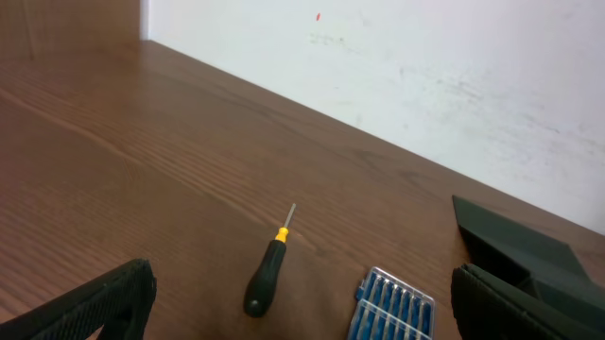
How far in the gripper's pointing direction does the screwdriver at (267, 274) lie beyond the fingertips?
12.9 cm
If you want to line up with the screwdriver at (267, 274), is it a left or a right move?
Left
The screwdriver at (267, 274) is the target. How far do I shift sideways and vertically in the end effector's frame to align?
3.2 cm to the left, 12.7 cm down
